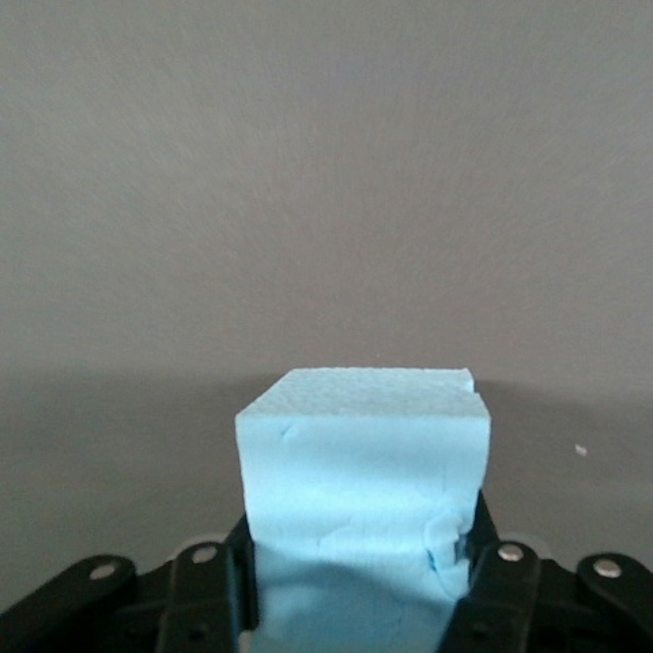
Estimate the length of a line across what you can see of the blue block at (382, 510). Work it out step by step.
True span: about 5.8 cm
Edge pixels: (246, 510), (474, 510)
Span in pixels = 474 - 246 = 228 px
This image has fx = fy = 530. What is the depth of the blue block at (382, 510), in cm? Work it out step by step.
Depth = focal length * true span / span in pixels = 530 * 5.8 / 228 = 13.5 cm
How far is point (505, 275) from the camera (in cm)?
20.3
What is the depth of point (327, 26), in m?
0.196
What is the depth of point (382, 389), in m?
0.173
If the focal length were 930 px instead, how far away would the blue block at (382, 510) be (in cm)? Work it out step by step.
Depth = focal length * true span / span in pixels = 930 * 5.8 / 228 = 23.7 cm
